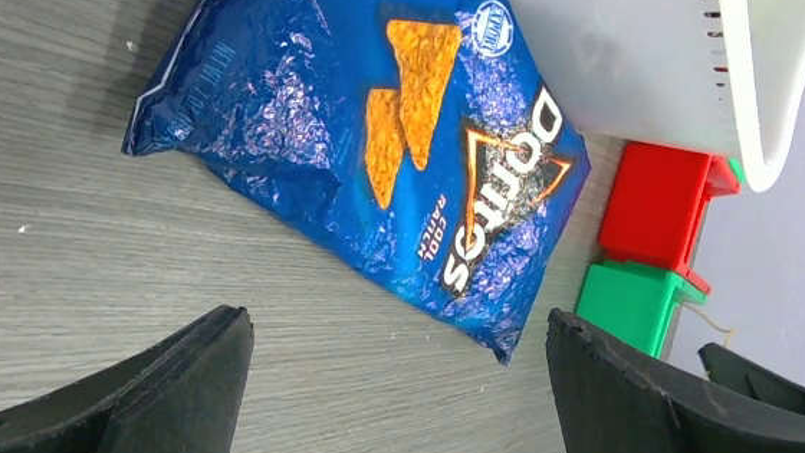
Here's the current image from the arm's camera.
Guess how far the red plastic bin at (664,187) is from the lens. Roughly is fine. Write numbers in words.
four hundred ninety-four millimetres
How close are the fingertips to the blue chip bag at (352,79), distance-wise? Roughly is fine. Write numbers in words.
one hundred seventeen millimetres
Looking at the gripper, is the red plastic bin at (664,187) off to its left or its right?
right
